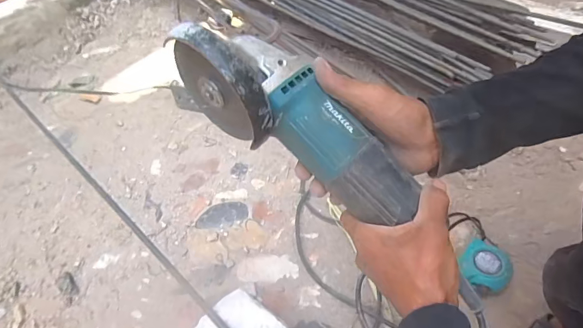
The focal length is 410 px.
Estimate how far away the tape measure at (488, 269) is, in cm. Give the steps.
Edges: (463, 249), (509, 282)
True size ≈ 8.0 cm
Size in the image = √((509 - 463)² + (282 - 249)²) = 57 px
Distance from the camera = focal length · true size / size in the image = 410 · 8.0 / 57 = 57.5 cm
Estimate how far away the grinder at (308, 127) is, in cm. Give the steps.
Edges: (167, 34), (419, 199)
True size ≈ 26.0 cm
Size in the image = √((419 - 167)² + (199 - 34)²) = 301 px
Distance from the camera = focal length · true size / size in the image = 410 · 26.0 / 301 = 35.4 cm
